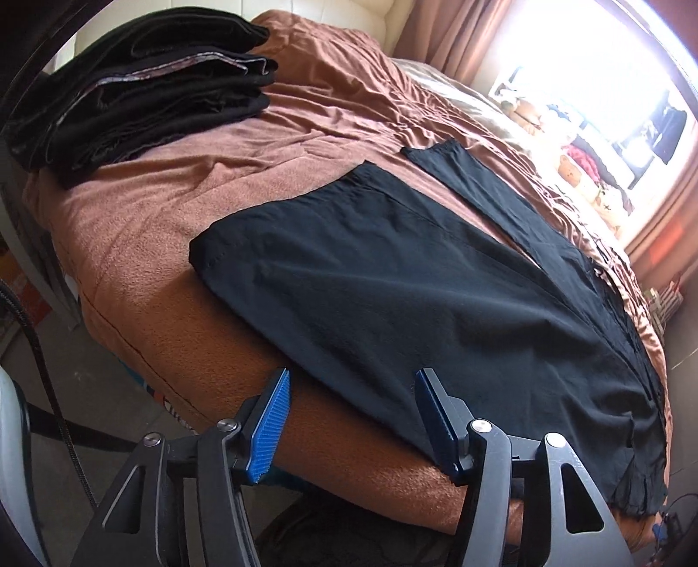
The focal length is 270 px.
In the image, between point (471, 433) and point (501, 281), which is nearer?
point (471, 433)

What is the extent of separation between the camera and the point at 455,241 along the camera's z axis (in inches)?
9.26

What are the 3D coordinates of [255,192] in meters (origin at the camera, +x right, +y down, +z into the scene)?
(-0.071, -0.083, 0.182)

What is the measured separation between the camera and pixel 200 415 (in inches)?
4.20

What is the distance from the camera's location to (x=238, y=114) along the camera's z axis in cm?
25.5

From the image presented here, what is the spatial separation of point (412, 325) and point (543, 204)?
581mm

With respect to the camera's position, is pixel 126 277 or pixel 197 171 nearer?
pixel 126 277

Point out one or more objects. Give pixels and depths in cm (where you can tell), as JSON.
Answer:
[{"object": "brown-covered bed", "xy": [144, 209], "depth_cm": 13.6}, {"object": "black lightweight fabric pants", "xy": [415, 305], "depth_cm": 14.9}, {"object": "window", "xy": [619, 109]}, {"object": "brown bedspread", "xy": [183, 187], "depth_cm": 16.1}]

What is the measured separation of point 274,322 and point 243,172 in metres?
0.146

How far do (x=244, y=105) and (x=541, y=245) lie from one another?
48.1 cm

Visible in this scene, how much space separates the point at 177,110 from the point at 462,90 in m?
1.299

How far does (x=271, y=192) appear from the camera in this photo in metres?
0.189

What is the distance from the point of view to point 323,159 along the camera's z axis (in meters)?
0.253

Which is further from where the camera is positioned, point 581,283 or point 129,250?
point 581,283

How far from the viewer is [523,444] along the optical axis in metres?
0.064

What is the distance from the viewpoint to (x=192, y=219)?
14.5 cm

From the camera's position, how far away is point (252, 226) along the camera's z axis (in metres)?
0.135

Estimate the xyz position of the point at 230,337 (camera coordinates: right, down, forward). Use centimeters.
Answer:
(-5.5, 1.6, 11.5)
